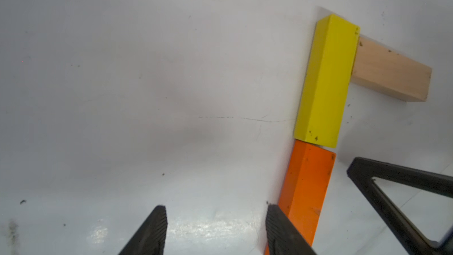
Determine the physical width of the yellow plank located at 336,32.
Probably around 31 mm.
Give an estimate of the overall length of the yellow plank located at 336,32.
It's about 87 mm long.
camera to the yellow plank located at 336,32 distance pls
It's roughly 138 mm from the lens.
